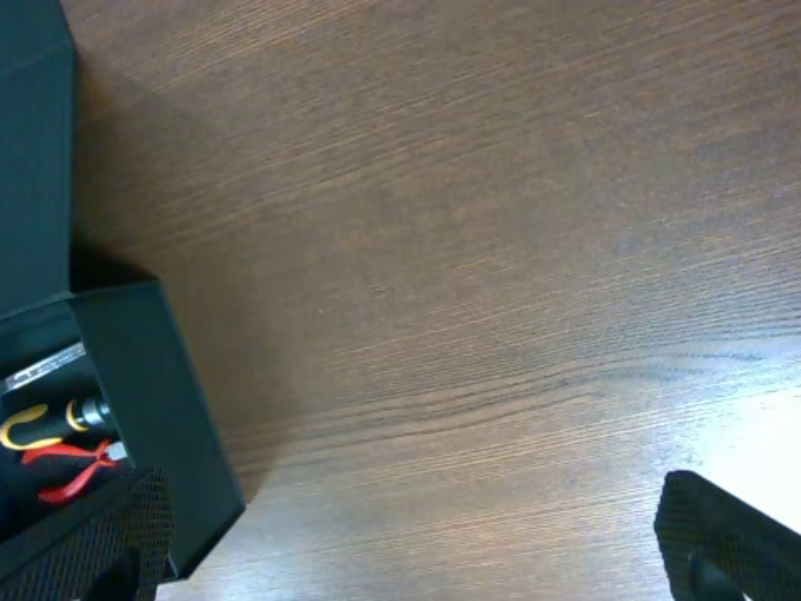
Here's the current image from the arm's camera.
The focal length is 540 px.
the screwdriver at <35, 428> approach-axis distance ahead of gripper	24 cm
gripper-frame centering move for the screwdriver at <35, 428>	left 27 cm; down 17 cm
